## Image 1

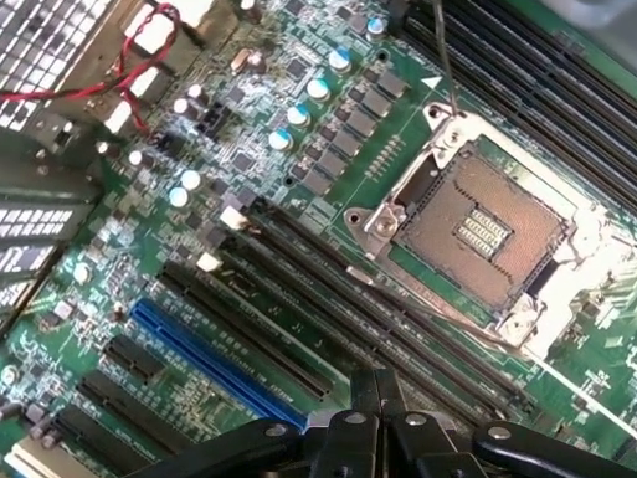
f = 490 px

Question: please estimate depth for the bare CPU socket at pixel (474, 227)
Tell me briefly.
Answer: About 8.1 inches.

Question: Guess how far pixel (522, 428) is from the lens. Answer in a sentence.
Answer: It's about 4.1 inches away.

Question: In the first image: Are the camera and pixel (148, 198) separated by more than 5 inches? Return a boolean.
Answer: true

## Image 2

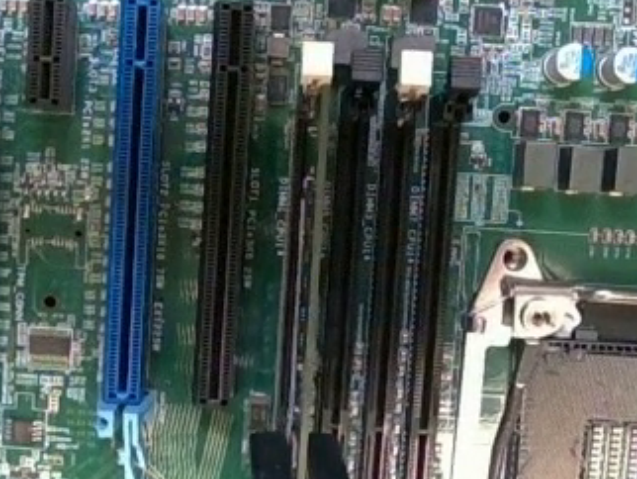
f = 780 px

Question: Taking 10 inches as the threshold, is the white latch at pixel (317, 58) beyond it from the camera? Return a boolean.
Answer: false

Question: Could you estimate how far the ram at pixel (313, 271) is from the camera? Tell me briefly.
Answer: Close to 7.1 inches.

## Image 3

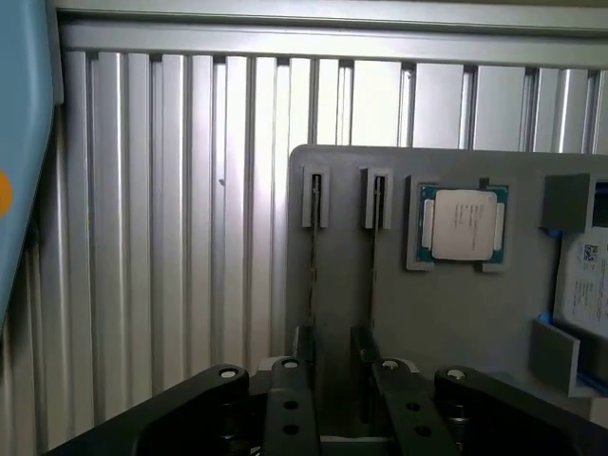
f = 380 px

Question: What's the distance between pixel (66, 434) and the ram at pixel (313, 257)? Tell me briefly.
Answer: Around 8.3 inches.

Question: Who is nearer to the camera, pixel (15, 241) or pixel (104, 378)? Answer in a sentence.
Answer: That's pixel (15, 241).

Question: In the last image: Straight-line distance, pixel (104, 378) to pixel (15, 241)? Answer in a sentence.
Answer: I'd say 4.2 inches.

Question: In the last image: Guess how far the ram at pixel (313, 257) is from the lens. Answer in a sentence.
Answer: The ram at pixel (313, 257) sits about 9.2 inches away.

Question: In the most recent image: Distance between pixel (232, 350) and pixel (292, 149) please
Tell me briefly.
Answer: Roughly 5.5 inches.

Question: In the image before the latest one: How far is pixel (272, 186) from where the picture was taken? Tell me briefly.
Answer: About 7.1 inches.

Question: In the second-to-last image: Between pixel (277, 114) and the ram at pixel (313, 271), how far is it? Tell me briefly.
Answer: Somewhere around 1.5 inches.

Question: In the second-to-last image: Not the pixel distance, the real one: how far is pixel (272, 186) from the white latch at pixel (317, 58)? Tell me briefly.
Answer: Looks like 1.3 inches.

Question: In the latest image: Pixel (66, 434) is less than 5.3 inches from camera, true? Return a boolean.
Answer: false

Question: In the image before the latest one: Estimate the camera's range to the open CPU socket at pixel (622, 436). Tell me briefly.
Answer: About 7.5 inches.

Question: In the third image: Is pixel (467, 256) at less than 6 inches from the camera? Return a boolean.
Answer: false

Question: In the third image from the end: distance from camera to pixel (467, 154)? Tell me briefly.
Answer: Looks like 8.0 inches.

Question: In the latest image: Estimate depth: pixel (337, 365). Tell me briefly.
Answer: 9.6 inches, roughly.

